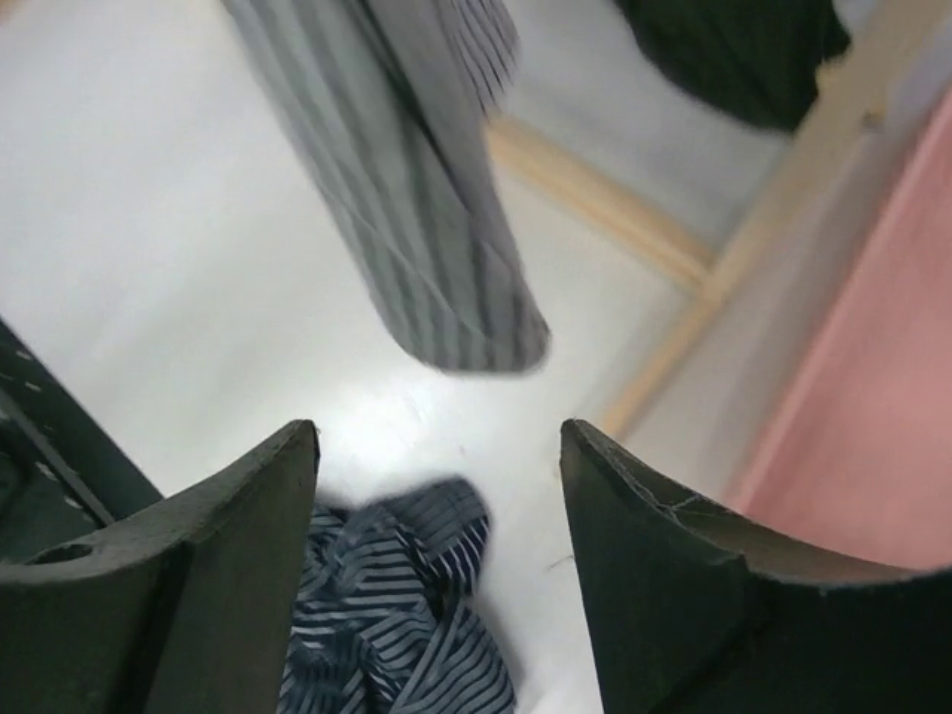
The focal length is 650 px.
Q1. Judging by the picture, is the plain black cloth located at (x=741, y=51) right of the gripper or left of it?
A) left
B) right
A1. B

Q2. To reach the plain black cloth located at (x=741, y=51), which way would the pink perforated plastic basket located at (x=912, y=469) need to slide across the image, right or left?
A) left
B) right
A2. A

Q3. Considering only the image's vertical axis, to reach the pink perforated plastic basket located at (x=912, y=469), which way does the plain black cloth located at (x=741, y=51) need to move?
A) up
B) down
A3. B

